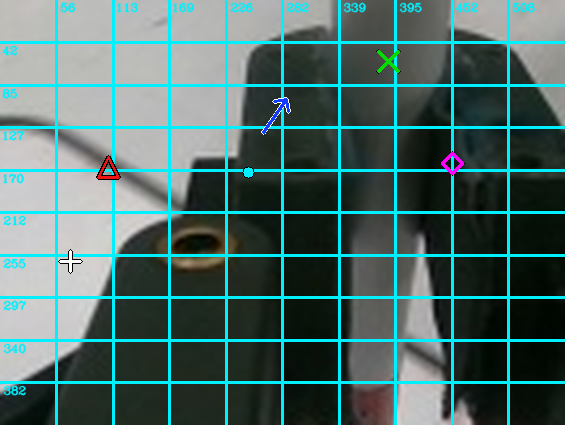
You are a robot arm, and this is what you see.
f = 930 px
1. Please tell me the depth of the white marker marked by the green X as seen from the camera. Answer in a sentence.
The depth is 9.3 cm.
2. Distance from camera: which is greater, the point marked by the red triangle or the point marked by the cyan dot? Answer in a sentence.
The point marked by the red triangle is further away.
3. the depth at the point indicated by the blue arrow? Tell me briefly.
About 9.4 cm.
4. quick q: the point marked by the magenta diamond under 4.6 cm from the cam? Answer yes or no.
No
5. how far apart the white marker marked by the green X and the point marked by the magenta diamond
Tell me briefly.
Around 1.2 cm, point to point.
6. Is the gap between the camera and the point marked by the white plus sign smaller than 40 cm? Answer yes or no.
Yes
